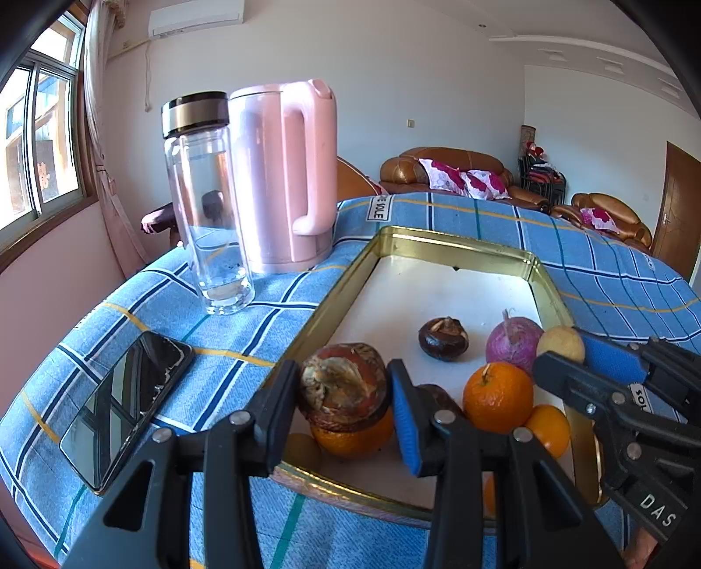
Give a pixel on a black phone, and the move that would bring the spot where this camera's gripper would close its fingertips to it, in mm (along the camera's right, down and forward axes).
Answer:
(126, 407), offset (-167, 49, 14)

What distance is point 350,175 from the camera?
119.4 cm

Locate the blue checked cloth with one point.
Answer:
(613, 280)

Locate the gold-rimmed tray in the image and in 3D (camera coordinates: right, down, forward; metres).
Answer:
(455, 239), at (0.134, -0.072, 0.293)

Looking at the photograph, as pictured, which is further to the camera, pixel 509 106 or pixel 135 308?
pixel 509 106

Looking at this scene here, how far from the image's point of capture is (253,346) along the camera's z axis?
8.40 inches

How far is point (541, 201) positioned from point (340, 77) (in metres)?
2.768

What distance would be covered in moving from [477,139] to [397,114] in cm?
133.7

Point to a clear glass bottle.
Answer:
(210, 205)

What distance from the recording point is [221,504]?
42 millimetres

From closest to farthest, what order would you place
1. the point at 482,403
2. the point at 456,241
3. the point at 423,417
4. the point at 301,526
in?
the point at 423,417, the point at 301,526, the point at 482,403, the point at 456,241

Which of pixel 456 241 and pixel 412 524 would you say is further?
pixel 456 241

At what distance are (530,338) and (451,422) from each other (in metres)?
0.112

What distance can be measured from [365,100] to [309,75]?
24.03 inches

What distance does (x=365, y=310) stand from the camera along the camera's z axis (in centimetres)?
24.8

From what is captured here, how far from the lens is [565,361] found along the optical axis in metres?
0.083

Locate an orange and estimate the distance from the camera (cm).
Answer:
(355, 440), 11.7 cm

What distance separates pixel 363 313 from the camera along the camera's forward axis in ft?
0.799

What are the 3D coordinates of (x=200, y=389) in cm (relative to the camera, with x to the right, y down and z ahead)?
(-10.8, 6.8, 17.4)

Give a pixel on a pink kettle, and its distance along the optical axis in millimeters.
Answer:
(285, 175), 258 millimeters

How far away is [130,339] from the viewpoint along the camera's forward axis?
0.202m

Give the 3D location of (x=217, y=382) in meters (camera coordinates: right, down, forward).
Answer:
(-0.095, 0.063, 0.179)

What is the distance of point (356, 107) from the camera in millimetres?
2066
